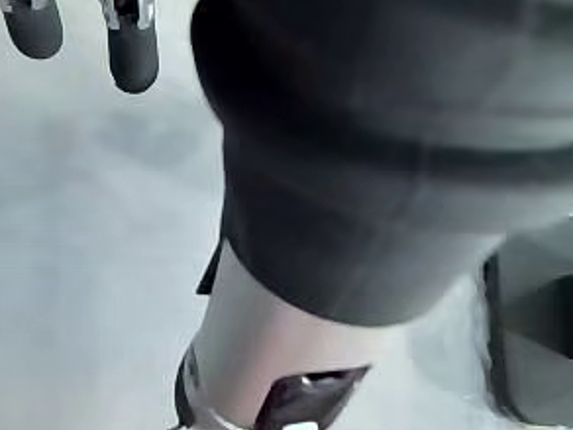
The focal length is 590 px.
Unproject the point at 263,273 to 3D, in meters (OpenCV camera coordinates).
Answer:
(-0.003, 0.008, 0.084)

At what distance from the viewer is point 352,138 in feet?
0.207

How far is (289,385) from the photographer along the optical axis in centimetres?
10.0

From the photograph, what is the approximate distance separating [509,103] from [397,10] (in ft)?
0.052

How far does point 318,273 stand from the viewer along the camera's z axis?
79mm

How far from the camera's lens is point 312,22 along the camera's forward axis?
0.056 meters

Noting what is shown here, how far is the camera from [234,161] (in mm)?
75

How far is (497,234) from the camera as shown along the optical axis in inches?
2.88

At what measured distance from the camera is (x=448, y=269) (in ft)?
0.258

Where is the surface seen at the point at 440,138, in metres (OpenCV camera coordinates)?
(0.015, -0.008, 0.063)

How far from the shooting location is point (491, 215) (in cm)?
6.9

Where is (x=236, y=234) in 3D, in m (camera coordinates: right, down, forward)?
(-0.007, 0.003, 0.084)

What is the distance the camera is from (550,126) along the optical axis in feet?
0.214
